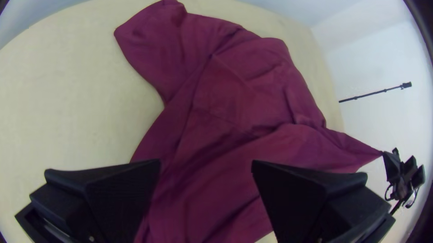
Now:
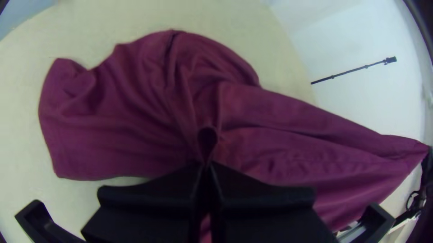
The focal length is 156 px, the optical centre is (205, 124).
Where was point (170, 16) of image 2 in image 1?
[260, 29]
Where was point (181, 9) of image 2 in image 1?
[264, 25]
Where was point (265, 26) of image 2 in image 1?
[310, 46]
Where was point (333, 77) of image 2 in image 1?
[356, 98]
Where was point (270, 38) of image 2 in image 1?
[313, 56]
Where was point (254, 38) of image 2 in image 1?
[304, 54]
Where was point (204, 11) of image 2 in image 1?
[276, 30]
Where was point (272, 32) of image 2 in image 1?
[314, 51]
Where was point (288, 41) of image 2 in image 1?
[325, 60]
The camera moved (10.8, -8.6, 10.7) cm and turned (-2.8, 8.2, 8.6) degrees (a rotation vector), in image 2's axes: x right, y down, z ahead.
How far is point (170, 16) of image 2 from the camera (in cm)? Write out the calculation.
Same point in image 1: (260, 29)
Lens distortion: too large to triangulate
Estimated depth ≈ 20.2 cm
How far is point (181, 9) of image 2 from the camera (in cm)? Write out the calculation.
Same point in image 1: (264, 25)
Lens distortion: too large to triangulate
Estimated depth ≈ 21.7 cm
